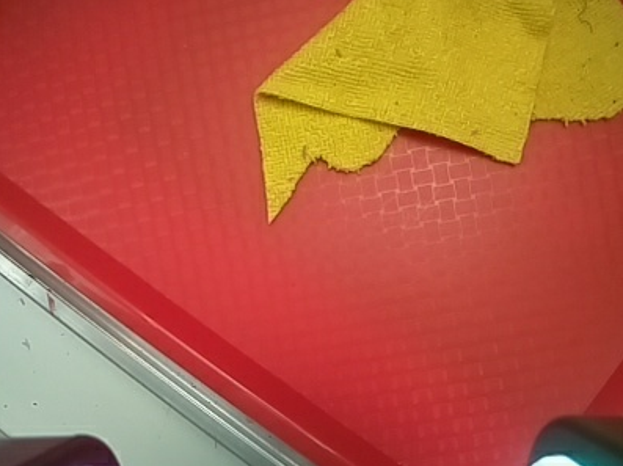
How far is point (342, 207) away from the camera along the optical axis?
0.820ft

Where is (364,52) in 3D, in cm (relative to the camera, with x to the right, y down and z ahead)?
(2.5, -8.4, 24.7)

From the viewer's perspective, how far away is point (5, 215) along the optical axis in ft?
0.827

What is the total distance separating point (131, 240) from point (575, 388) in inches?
8.95

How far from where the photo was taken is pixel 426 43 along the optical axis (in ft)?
0.803

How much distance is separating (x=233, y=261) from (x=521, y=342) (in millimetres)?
143

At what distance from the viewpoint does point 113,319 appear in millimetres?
255

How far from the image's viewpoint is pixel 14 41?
268mm

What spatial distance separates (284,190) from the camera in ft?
0.825

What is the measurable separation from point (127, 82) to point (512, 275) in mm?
210

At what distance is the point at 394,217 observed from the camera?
0.248m

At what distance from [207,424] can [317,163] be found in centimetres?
14.0

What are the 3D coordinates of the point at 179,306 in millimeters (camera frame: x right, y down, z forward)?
(-65, 36, 253)

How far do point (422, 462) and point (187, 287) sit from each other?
0.143m

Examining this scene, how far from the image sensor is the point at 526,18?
24.1cm

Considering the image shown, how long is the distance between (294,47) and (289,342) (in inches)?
5.61

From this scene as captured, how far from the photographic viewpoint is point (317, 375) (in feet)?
0.808

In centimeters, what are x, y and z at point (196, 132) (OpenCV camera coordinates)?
(-5.6, -4.9, 25.8)
